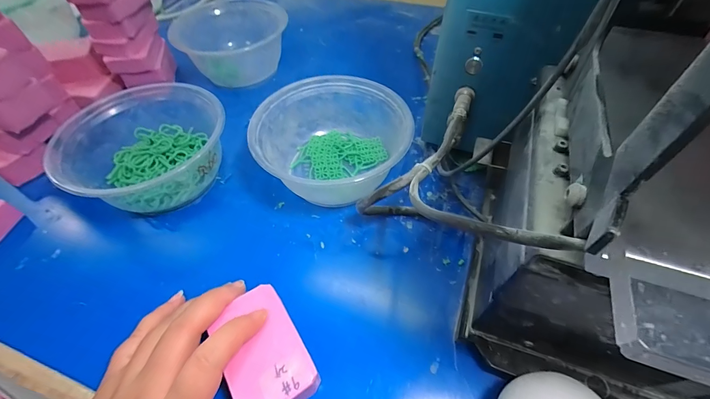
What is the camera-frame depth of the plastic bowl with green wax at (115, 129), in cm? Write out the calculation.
Opposite edges: (45, 148), (221, 148)
True span across the view ≈ 16.2 cm
Span in pixels = 221 - 45 = 176 px
Focal length ≈ 320 px
Distance from the camera = focal length × true span / span in pixels = 320 × 16.2 / 176 = 29.5 cm
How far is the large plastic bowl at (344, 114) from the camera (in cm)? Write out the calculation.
Opposite edges: (247, 140), (412, 140)
True span across the view ≈ 15.3 cm
Span in pixels = 412 - 247 = 165 px
Distance from the camera = focal length × true span / span in pixels = 320 × 15.3 / 165 = 29.7 cm
